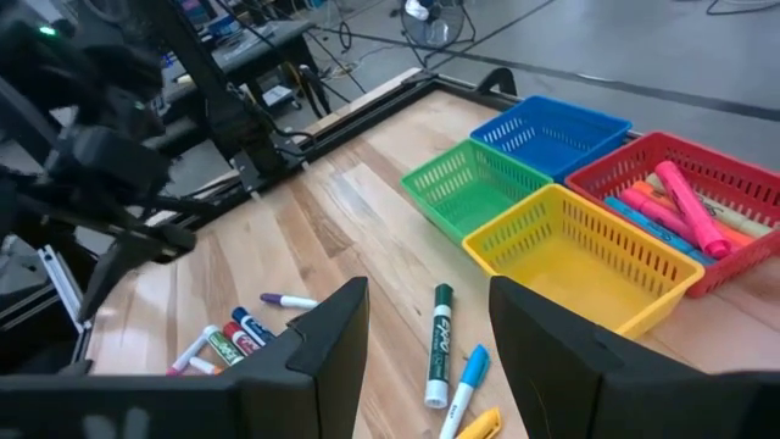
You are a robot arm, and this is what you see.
Q: Would the red marker near (241, 340) survive a crop that discards everything to the right of the gripper?
A: Yes.
Q: Suppose a pointer is wrongly resting on the green marker near (436, 388) instead of the red marker near (241, 340). To fix it, should it slide right or left in the picture?
A: Left.
